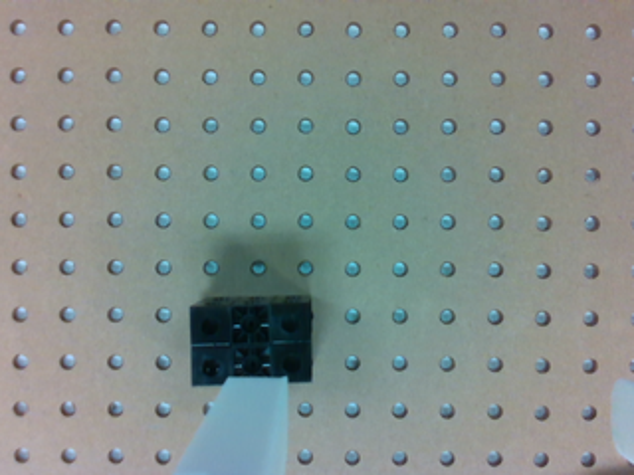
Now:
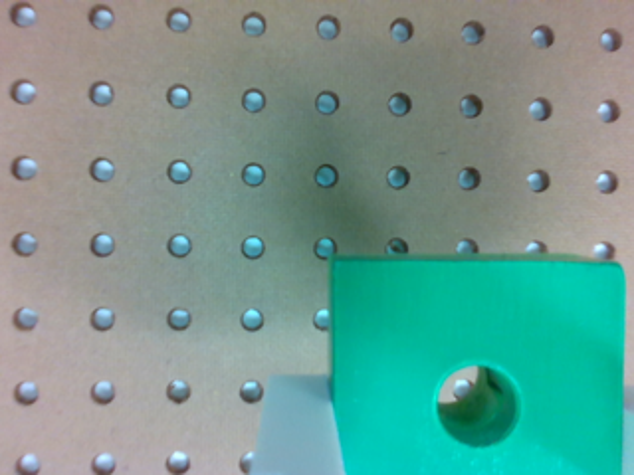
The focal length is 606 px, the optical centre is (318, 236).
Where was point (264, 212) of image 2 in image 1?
out of view
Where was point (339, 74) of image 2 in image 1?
[596, 399]
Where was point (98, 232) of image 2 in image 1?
out of view
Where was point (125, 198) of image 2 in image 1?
out of view
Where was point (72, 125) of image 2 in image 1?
[432, 435]
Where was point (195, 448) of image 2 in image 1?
out of view
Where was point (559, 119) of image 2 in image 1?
out of view
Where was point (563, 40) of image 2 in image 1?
out of view
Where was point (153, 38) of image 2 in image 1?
[481, 381]
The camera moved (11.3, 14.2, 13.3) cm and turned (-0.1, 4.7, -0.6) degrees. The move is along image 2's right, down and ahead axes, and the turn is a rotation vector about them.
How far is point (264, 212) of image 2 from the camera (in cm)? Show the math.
Same point in image 1: out of view, so can't triangulate
Depth ≈ 20.5 cm
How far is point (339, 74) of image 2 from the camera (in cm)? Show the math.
Same point in image 1: (596, 399)
Lens distortion: small
Corrected for the turn = (596, 399) rotated by (0.1, -4.7, 0.6) degrees = (536, 395)
Shift in y = 395 - 74 = 321 px
Pixels from centre = 395 - 236 = 159 px
Depth = (focal length · move down - pixels from centre · move ahead) / shift = (606 · 14.2 - 159 · 13.3) / 321 = (8605.2 - 2114.7) / 321 = 6490.5 / 321 = 20.2 cm
